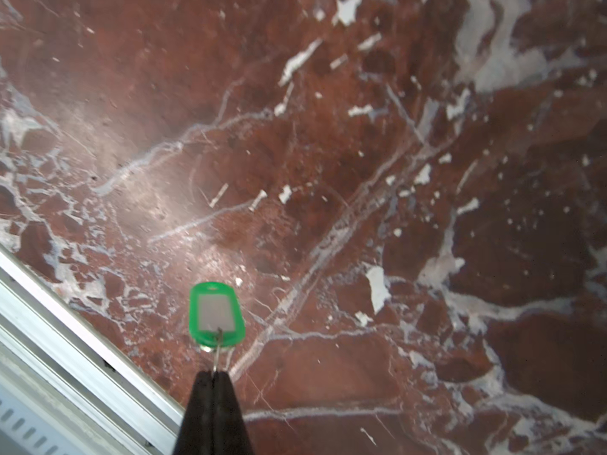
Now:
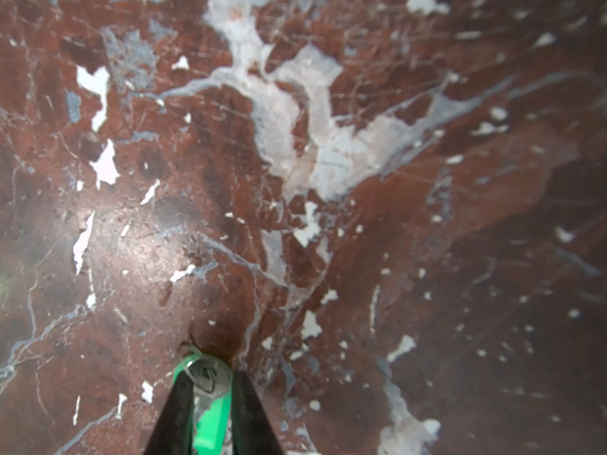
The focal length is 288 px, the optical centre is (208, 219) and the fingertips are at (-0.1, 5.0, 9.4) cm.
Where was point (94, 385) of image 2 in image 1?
[244, 178]
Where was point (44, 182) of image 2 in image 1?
[293, 1]
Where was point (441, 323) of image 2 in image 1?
[498, 196]
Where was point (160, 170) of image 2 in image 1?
[385, 28]
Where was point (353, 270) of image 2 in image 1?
[468, 145]
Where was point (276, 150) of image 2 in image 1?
[466, 46]
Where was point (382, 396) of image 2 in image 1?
[441, 236]
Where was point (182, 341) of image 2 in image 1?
[332, 162]
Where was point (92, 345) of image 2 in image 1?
[261, 145]
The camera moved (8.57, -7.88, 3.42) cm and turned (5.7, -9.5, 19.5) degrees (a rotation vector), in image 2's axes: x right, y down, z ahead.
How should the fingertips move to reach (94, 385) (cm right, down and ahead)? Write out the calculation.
Same point in image 1: (244, 178)
Lens distortion: small
With the camera's turn undone = (244, 178) rotated by (-5.7, 9.5, -19.5) degrees = (281, 188)
Parallax in y = 188 - 385 = -197 px
Pixels from centre = 188 - 219 = -31 px
Depth = (focal length · move down - pixels from centre · move ahead) / parallax = (288 · (-7.88) - (-31) · 3.42) / (-197) = (-2269.44 - (-106.02)) / (-197) = -2163.42 / (-197) = 11.0 cm
Right of the camera ≈ -4.4 cm
Down from the camera ≈ 5.9 cm
From the fingertips = (right, down, depth) - fingertips = (-4.4, 5.9, 11.0) - (-0.1, 5.0, 9.4) = (-4.3, 0.9, 1.6) cm
Between the fingers? maybe
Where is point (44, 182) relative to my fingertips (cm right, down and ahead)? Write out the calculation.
Same point in image 1: (293, 1)
Lens distortion: small
With the camera's turn undone = (293, 1) rotated by (-5.7, 9.5, -19.5) degrees = (266, 12)
Parallax in x = 266 - 44 = 222 px
Pixels from centre = 266 - 208 = 58 px
Depth = (focal length · move right - pixels from centre · move ahead) / parallax = (288 · 8.57 - 58 · 3.42) / 222 = (2468.16 - 198.36) / 222 = 2269.8 / 222 = 10.2 cm
Right of the camera = (x - centre x) · depth / focal length = (44 - 208) · 10.2 / 288 = -5.8 cm
Down from the camera = (y - centre y) · depth / focal length = (182 - 219) · 10.2 / 288 = -1.3 cm
From the fingertips = (right, down, depth) - fingertips = (-5.8, -1.3, 10.2) - (-0.1, 5.0, 9.4) = (-5.7, -6.3, 0.8) cm
Between the fingers? no
